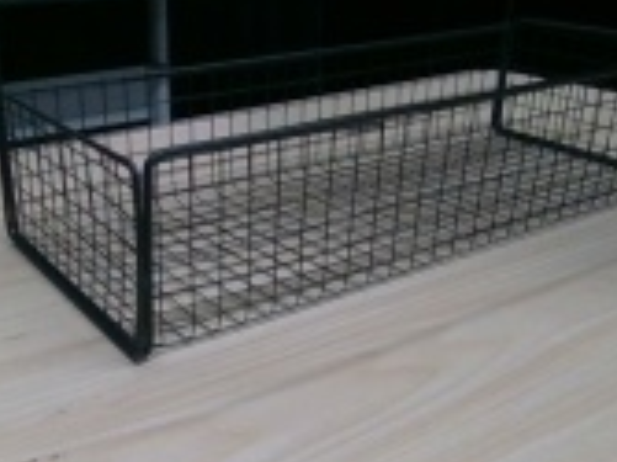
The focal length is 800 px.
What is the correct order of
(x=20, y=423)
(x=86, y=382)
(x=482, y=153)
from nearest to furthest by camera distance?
(x=20, y=423) → (x=86, y=382) → (x=482, y=153)

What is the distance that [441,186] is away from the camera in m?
0.474

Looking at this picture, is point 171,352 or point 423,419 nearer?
point 423,419

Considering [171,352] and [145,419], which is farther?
[171,352]

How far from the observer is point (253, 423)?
0.886ft

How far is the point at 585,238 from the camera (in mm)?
430

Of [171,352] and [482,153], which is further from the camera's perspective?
[482,153]

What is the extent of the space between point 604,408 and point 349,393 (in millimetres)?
86

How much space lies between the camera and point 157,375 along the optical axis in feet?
0.967

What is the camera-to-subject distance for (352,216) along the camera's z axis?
16.20 inches

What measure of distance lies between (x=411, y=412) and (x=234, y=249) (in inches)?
5.94

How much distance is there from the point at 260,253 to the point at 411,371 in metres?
0.120

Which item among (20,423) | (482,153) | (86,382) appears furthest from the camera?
(482,153)

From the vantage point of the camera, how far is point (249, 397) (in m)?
0.284

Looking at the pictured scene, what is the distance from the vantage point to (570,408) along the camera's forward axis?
289 mm

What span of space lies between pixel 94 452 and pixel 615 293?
0.241 m

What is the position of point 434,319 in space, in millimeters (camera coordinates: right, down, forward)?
(51, 38, 343)

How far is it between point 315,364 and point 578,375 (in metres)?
0.096

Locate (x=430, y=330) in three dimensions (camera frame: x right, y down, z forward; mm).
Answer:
(48, 41, 336)

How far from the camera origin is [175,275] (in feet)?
1.220

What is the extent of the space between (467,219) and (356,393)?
0.184 m

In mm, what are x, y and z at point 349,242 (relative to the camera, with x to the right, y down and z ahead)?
(18, 6, 402)

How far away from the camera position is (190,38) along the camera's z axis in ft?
8.089
